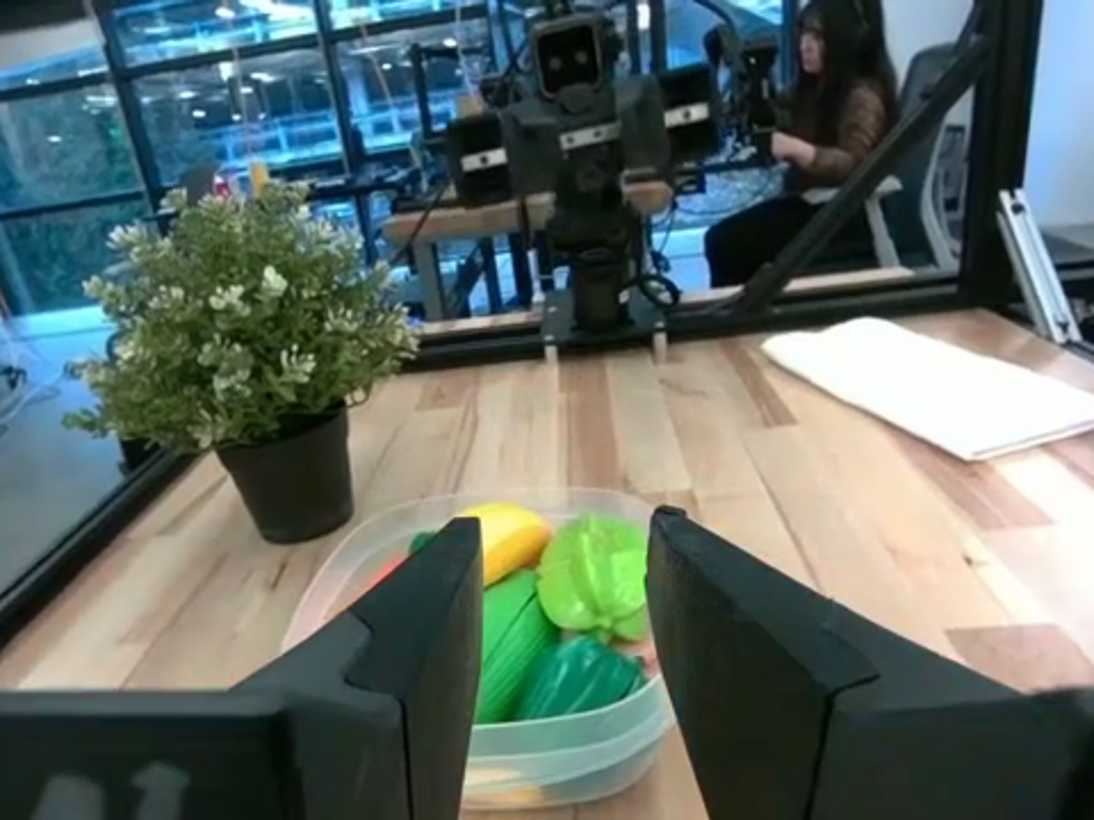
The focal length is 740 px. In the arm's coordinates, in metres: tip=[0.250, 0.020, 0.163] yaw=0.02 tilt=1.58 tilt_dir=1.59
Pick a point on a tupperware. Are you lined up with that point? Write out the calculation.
Tupperware: pixel (557, 761)
Where the gripper would land if it went straight down: below the picture
Gap right in the picture ≈ -0.006 m
Gap up in the picture ≈ 0.093 m
Picture right, in the arm's axes = (cos(yaw), sin(yaw)) = (cos(0.02), sin(0.02)) = (1.000, 0.020)
Picture up, in the arm's axes = (-sin(yaw), cos(yaw)) = (-0.020, 1.000)
Move = gap right × picture right + gap up × picture up = -0.006 × (1.000, 0.020) + 0.093 × (-0.020, 1.000) = (-0.008, 0.093) m
Goal = tip + move = (0.250, 0.020) + (-0.008, 0.093) = (0.242, 0.113) m
Distance to move = √((-0.008)² + 0.093²) = 0.093 m
Lined up (within 0.02 m)? 0.093 ≥ 0.02, so no
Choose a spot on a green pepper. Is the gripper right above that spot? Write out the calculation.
Green pepper: pixel (586, 675)
Where the gripper would land if it went straight down: below the picture
Gap right in the picture ≈ 0.007 m
Gap up in the picture ≈ 0.124 m
Picture right, in the arm's axes = (cos(yaw), sin(yaw)) = (cos(0.02), sin(0.02)) = (1.000, 0.020)
Picture up, in the arm's axes = (-sin(yaw), cos(yaw)) = (-0.020, 1.000)
Move = gap right × picture right + gap up × picture up = 0.007 × (1.000, 0.020) + 0.124 × (-0.020, 1.000) = (0.005, 0.124) m
Goal = tip + move = (0.250, 0.020) + (0.005, 0.124) = (0.255, 0.144) m
Distance to move = √(0.005² + 0.124²) = 0.124 m
Lined up (within 0.02 m)? 0.124 ≥ 0.02, so no
